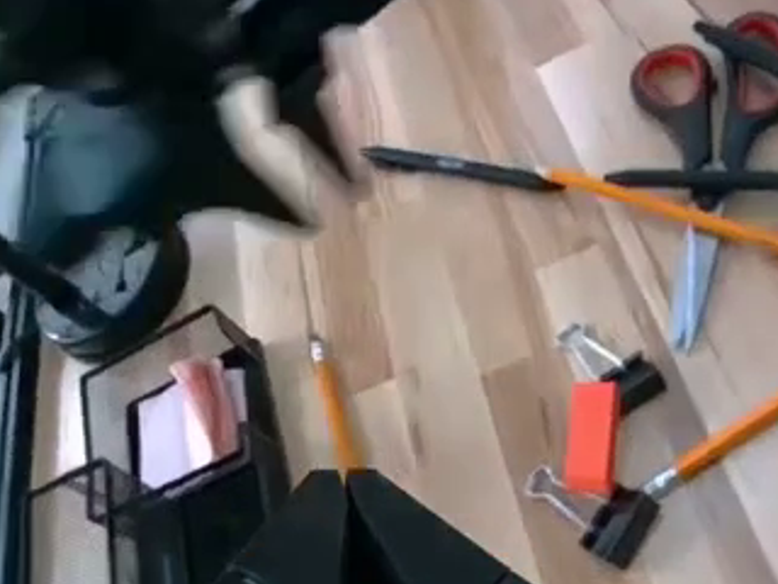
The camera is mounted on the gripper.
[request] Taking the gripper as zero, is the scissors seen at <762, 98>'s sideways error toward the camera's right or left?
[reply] right
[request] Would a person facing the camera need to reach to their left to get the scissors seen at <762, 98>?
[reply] yes
